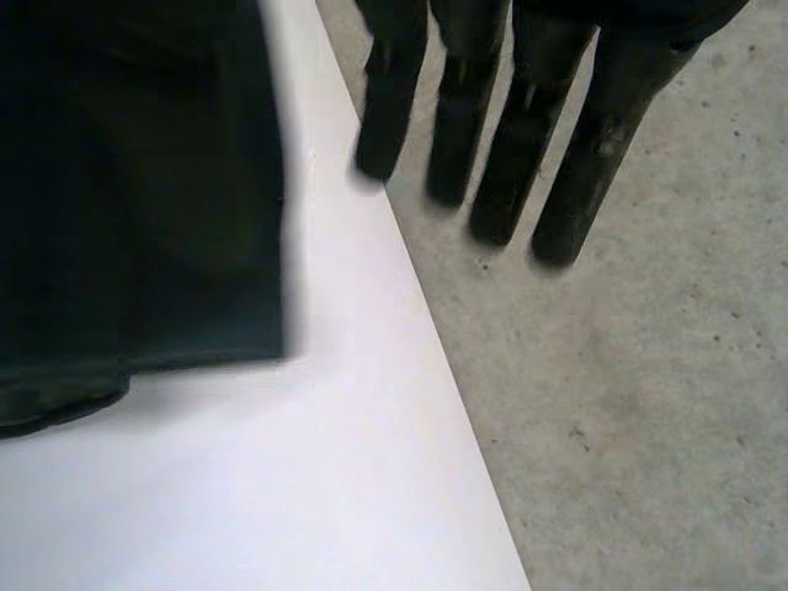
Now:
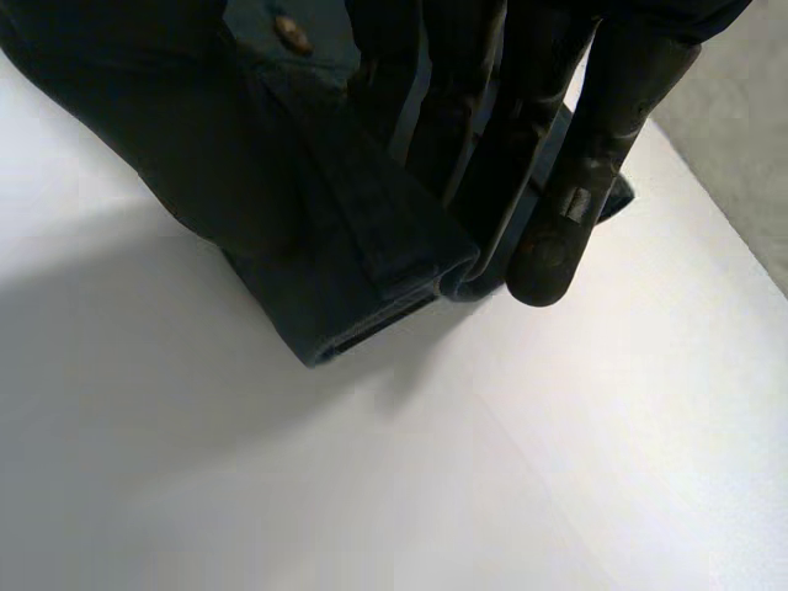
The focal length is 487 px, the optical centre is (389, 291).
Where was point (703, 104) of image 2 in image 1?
[582, 319]
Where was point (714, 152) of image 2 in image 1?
[585, 367]
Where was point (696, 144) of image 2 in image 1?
[570, 355]
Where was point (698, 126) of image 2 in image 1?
[575, 338]
